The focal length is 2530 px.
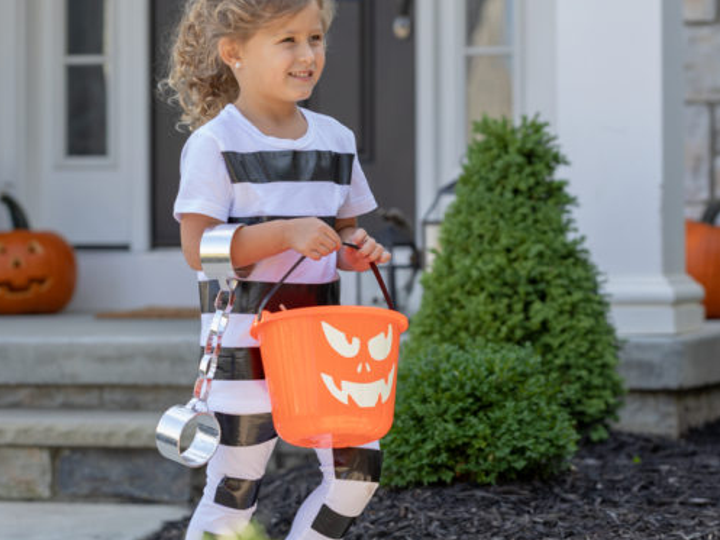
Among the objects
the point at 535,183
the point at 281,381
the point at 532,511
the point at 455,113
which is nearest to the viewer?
the point at 281,381

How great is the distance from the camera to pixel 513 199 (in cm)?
791

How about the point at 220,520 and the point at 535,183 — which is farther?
the point at 535,183

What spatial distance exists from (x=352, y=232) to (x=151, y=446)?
3.35 metres

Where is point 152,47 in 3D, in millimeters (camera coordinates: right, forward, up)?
(-1042, 12692, 1122)

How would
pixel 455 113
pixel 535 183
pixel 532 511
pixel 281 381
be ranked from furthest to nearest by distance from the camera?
pixel 455 113
pixel 535 183
pixel 532 511
pixel 281 381

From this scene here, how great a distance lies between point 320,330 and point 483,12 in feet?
26.7

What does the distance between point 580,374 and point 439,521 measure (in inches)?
57.4

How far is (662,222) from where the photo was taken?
9.04m

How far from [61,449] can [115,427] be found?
238mm

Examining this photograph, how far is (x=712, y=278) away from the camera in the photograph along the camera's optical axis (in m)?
11.4

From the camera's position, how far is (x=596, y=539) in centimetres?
597

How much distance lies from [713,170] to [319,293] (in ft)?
24.6

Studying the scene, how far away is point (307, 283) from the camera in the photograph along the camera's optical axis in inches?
193

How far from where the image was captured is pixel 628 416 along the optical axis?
29.3ft

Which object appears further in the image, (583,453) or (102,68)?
(102,68)

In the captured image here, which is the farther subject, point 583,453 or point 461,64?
point 461,64

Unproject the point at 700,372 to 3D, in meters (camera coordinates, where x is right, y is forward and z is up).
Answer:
(1.22, 9.10, -0.37)

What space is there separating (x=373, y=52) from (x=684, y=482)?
205 inches

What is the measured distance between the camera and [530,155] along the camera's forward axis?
8033 millimetres

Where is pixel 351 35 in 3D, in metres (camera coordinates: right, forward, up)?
(-0.04, 12.27, 1.14)

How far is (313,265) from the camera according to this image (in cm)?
491

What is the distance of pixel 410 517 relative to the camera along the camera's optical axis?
257 inches
